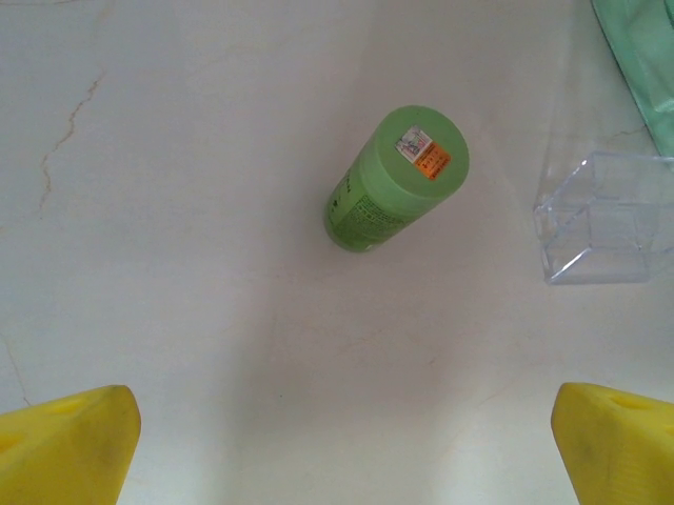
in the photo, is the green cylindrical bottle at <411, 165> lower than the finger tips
no
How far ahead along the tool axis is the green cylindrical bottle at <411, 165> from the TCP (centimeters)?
approx. 12.1 cm
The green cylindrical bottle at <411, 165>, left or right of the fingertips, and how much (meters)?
right 0.032 m
